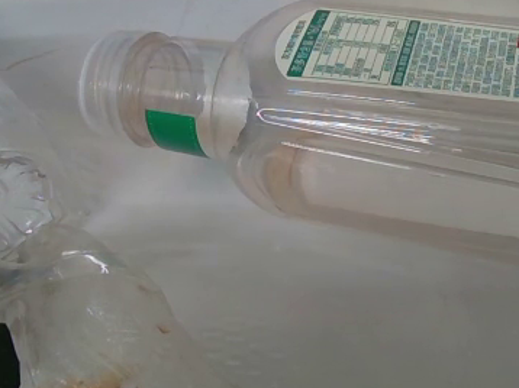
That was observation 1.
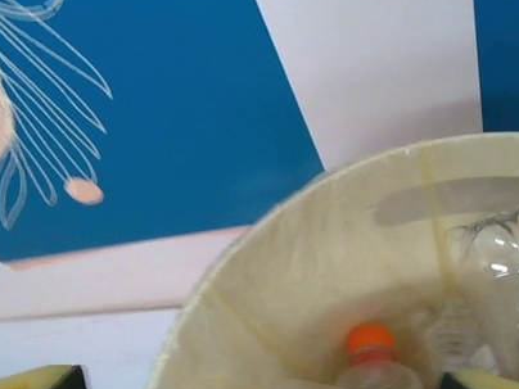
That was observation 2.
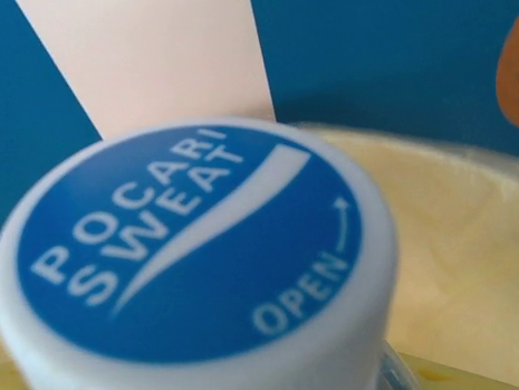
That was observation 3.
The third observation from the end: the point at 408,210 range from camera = 18.6cm
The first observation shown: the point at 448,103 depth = 13.7cm
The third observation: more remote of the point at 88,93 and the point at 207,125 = The point at 88,93
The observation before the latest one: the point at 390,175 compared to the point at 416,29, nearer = The point at 390,175
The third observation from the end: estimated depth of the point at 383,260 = 17.8cm
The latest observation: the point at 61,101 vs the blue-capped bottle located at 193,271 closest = The blue-capped bottle located at 193,271
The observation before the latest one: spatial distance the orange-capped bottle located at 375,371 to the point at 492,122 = 20.0cm
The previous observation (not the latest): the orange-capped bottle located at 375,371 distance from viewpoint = 28.7cm
